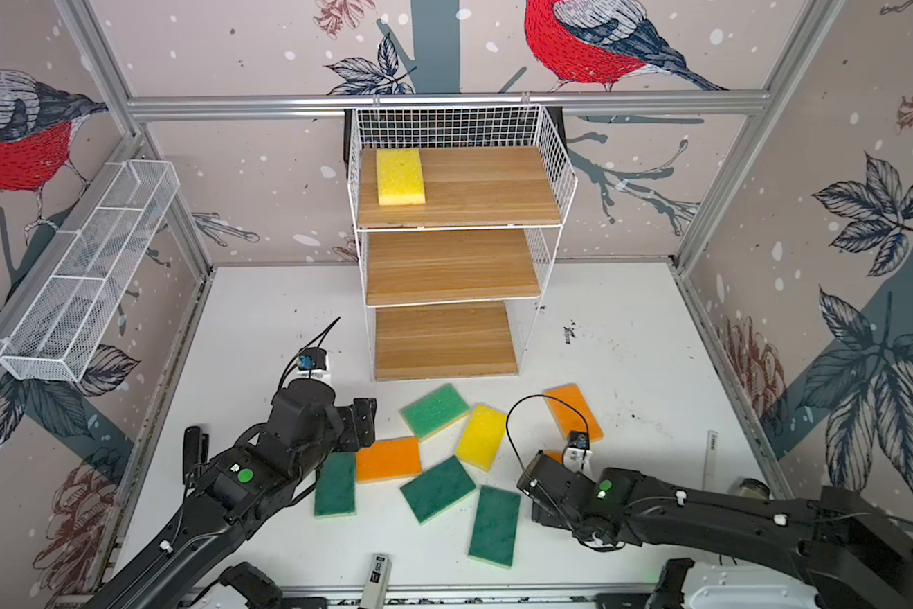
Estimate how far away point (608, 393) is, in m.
1.002
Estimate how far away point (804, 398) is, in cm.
87.8
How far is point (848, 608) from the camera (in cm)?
42.1
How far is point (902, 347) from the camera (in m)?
0.687
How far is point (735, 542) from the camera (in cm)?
49.3
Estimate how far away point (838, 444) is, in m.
0.806
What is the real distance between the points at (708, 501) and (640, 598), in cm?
32.6
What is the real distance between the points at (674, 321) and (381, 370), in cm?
66.0
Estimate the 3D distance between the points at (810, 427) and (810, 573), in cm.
55.8
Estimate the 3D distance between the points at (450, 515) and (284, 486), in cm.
40.2
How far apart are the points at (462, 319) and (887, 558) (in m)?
0.767
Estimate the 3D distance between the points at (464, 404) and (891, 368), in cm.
64.3
